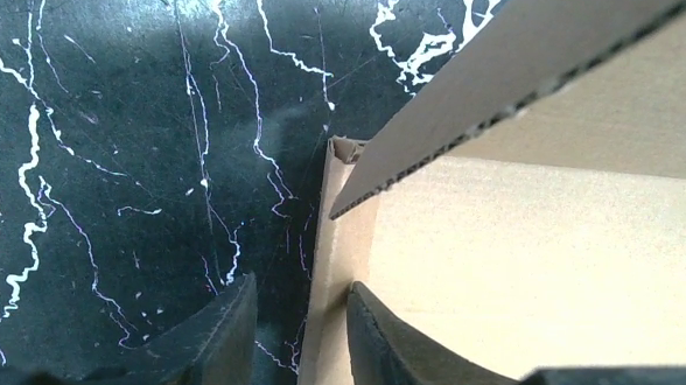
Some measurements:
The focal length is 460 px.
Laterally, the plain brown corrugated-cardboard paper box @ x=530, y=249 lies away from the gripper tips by 8.6 centimeters right.
